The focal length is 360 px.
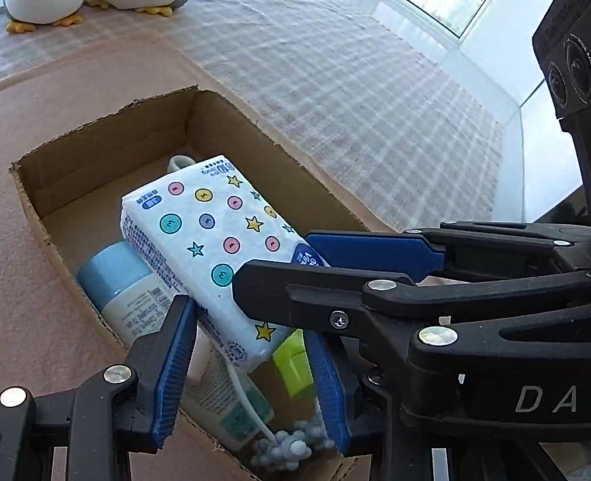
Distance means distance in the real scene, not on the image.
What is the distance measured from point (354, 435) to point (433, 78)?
33.37 inches

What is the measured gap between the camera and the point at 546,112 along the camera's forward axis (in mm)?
865

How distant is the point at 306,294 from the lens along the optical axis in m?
0.096

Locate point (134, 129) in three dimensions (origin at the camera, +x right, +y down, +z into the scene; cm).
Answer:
(-11.9, -8.1, 23.9)

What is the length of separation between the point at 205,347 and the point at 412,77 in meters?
0.695

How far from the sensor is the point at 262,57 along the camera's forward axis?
460 mm

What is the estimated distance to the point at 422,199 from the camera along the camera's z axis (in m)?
0.435

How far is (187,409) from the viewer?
18.0cm

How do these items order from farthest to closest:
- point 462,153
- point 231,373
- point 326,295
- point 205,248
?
point 462,153
point 231,373
point 205,248
point 326,295

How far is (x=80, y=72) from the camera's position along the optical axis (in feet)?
0.993

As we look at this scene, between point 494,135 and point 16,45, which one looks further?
point 494,135

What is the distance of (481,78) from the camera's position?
1.027 metres

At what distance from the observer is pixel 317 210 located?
0.886 ft

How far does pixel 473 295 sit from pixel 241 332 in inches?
2.83

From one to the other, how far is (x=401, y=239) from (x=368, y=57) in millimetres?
614

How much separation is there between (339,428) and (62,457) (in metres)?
0.189

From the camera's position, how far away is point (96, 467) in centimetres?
4.8

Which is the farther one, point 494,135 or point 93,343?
point 494,135

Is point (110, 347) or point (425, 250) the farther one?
point (110, 347)

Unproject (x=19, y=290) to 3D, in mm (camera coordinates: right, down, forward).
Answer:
(-180, 38, 186)

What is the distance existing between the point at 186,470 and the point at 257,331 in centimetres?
14.0

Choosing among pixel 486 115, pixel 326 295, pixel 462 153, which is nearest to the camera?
pixel 326 295

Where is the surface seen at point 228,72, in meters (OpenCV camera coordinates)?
(-0.080, -0.207, 0.405)
